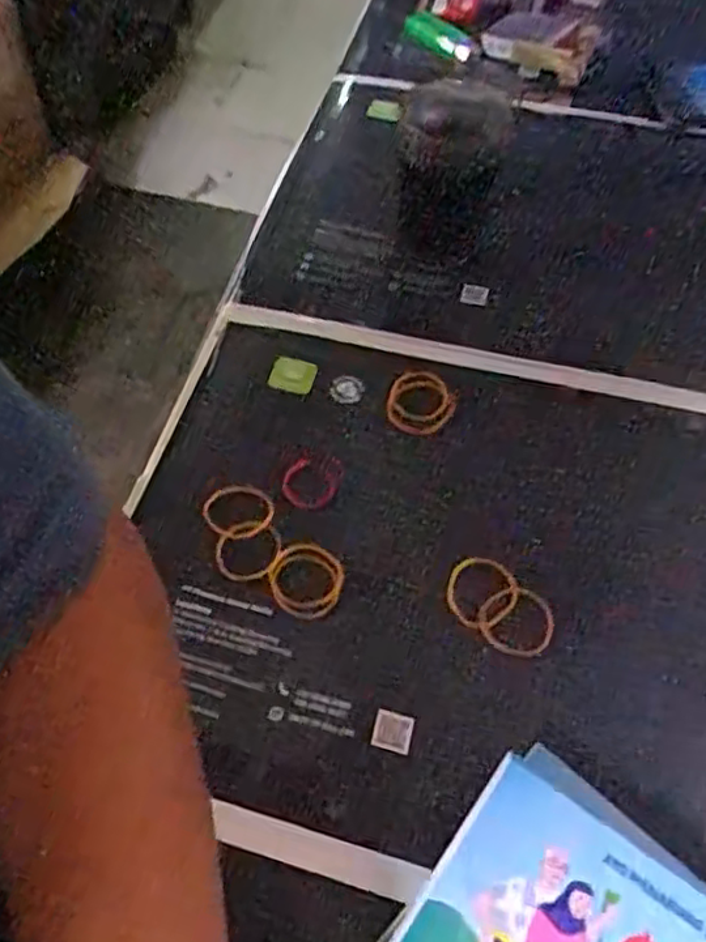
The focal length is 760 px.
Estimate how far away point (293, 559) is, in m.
0.36
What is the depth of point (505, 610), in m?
0.35
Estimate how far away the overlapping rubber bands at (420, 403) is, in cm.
42.6
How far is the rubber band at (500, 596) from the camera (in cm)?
36.4
